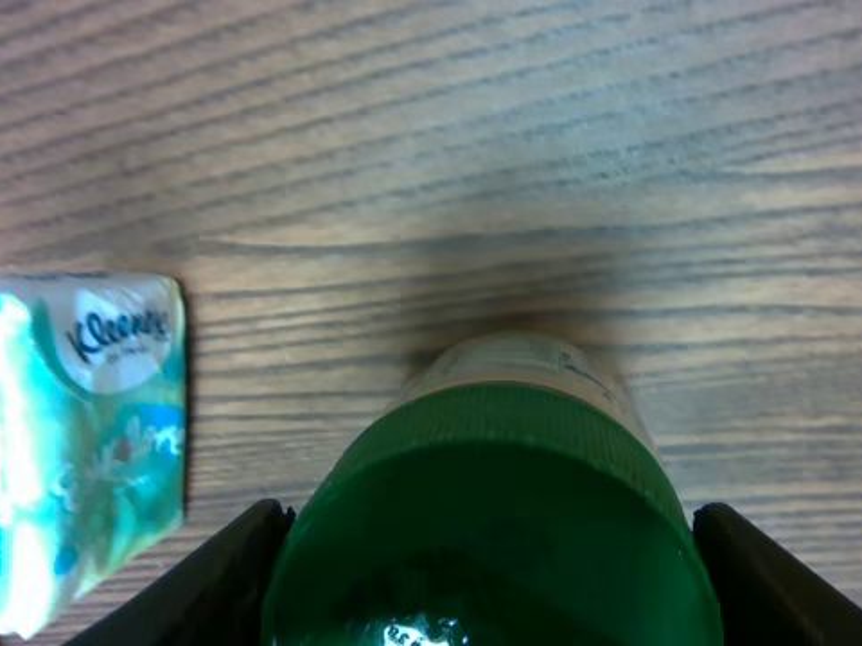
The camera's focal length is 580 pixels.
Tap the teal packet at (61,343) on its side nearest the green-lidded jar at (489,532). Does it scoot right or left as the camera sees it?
left

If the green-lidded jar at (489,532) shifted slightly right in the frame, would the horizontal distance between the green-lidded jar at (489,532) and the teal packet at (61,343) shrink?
no

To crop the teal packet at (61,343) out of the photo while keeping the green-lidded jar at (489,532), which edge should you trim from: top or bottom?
top

